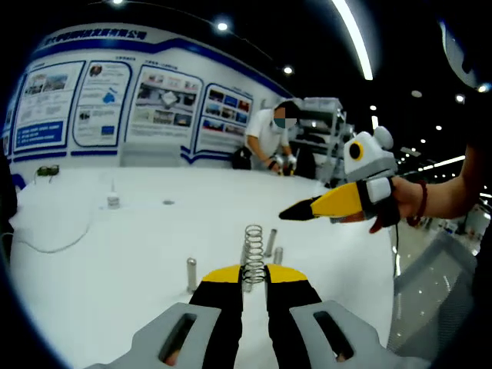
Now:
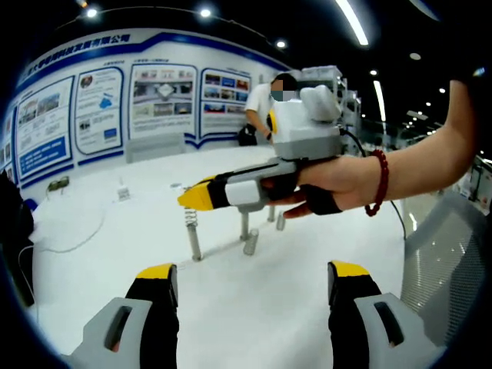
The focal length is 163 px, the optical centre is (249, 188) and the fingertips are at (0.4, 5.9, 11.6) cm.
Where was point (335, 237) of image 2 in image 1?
[328, 275]
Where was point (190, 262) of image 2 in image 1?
[184, 294]
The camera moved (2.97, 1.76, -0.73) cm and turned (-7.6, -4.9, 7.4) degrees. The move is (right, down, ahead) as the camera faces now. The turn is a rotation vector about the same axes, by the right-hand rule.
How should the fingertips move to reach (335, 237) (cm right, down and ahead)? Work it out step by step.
Same point in image 1: (328, 275)
Lens distortion: too large to triangulate
Depth by eye ≈ 26.4 cm
Right of the camera ≈ 16.0 cm
Down from the camera ≈ 9.2 cm
Offset = (right, down, depth) − fingertips = (16.0, 9.2, 26.4) − (0.4, 5.9, 11.6) = (15.6, 3.3, 14.8) cm
Is that point where the fingertips would close? no
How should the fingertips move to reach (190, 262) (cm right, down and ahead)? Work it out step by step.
Same point in image 1: (184, 294)
Lens distortion: too large to triangulate
Depth by eye ≈ 20.7 cm
Right of the camera ≈ -8.5 cm
Down from the camera ≈ 10.6 cm
Offset = (right, down, depth) − fingertips = (-8.5, 10.6, 20.7) − (0.4, 5.9, 11.6) = (-8.9, 4.7, 9.1) cm
Is that point where the fingertips would close? no
